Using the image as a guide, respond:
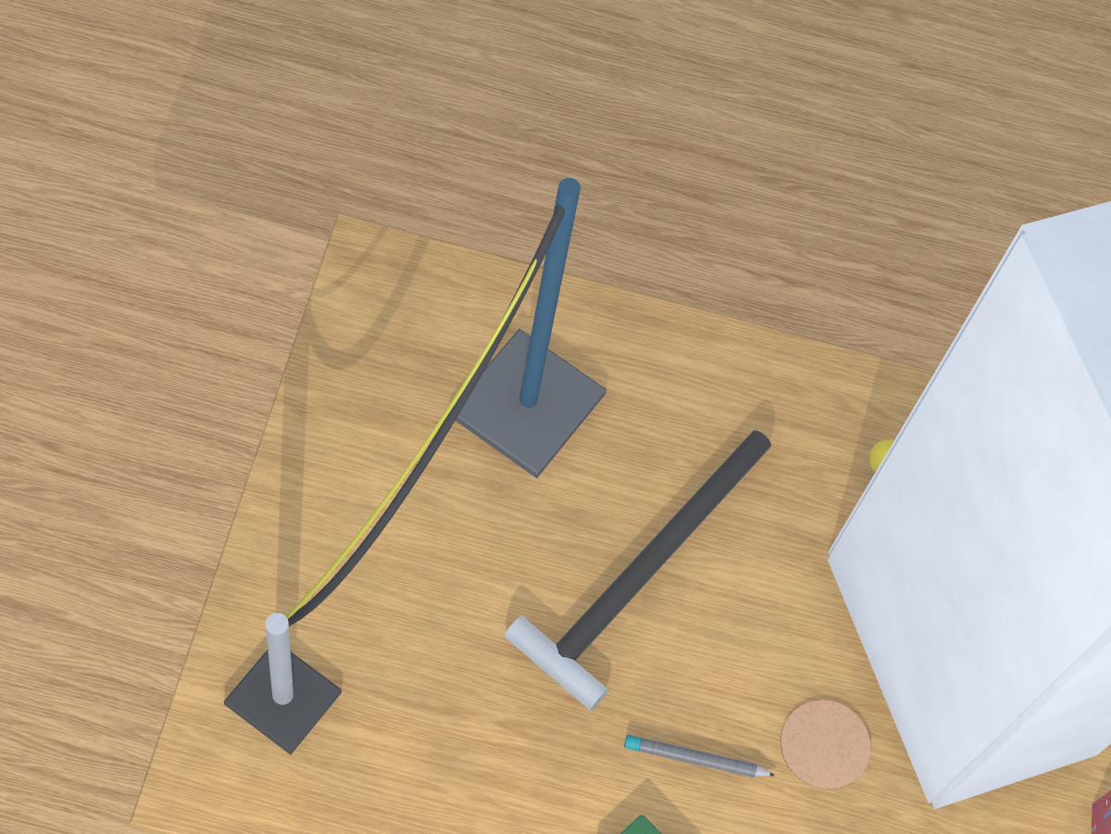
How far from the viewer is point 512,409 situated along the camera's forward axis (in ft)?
6.964

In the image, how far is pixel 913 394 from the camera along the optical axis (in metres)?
2.190

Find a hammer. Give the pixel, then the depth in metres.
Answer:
[630, 581], 2.046 metres

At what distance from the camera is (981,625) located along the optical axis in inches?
69.51

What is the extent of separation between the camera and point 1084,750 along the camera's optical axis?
198.6 centimetres

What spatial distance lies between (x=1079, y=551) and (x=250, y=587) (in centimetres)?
84.0

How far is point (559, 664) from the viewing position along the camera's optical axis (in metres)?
2.002

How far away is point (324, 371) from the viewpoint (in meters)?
2.137

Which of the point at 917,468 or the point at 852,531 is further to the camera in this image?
the point at 852,531

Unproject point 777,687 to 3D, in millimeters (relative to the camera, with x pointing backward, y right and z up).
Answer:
(-2041, 217, -264)

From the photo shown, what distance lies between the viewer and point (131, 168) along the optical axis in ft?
10.483

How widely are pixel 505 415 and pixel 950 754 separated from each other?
0.555 metres

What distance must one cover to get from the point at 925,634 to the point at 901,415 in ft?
1.132

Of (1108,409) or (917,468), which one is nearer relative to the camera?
(1108,409)

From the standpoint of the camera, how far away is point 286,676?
1900 mm

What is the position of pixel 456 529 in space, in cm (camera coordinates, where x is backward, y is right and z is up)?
(-207.8, -9.8, -11.2)

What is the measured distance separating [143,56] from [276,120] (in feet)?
0.784

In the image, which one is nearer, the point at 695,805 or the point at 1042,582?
the point at 1042,582
